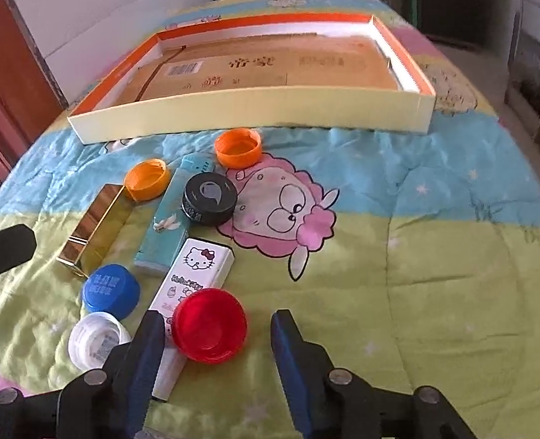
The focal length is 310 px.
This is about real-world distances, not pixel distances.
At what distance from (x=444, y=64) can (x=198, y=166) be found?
313 mm

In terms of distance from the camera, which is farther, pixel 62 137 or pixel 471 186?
pixel 62 137

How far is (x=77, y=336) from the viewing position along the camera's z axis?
11.9cm

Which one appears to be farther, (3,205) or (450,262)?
(3,205)

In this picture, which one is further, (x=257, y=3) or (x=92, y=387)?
(x=257, y=3)

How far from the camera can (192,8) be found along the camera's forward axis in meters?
0.633

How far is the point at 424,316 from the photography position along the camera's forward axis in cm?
12.2

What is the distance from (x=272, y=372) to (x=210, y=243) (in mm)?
67

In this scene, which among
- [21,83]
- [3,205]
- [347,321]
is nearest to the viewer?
[347,321]

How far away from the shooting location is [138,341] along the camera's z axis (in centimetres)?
8.5

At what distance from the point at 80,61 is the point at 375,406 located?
0.509 meters

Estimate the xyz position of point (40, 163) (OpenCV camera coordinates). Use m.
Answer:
(-0.227, -0.062, 0.242)

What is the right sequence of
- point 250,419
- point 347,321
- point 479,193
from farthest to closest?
point 479,193
point 347,321
point 250,419

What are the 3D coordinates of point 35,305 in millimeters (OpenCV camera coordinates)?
(-141, 51, 141)

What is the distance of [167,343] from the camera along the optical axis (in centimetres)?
11.3

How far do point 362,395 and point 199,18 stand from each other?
0.665 meters

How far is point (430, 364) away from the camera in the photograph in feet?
0.355

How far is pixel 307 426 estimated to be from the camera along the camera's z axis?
63 mm

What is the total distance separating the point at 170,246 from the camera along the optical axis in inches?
5.89

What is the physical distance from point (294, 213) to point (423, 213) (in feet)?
0.245

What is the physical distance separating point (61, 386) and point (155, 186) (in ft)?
0.422

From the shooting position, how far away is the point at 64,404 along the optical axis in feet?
0.170

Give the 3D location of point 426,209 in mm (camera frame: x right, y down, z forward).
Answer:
(90, -7, 160)
